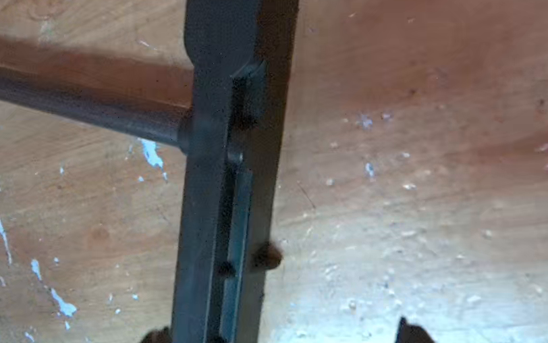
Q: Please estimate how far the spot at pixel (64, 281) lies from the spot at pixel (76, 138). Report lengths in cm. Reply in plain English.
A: Best guess: 6.3 cm.
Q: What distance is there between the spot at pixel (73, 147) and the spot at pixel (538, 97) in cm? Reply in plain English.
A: About 18.0 cm.
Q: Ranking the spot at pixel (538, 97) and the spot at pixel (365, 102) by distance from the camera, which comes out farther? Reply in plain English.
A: The spot at pixel (365, 102) is deeper.
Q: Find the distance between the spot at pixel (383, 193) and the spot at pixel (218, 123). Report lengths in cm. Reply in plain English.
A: Straight line: 5.6 cm.
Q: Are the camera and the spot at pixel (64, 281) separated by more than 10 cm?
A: yes
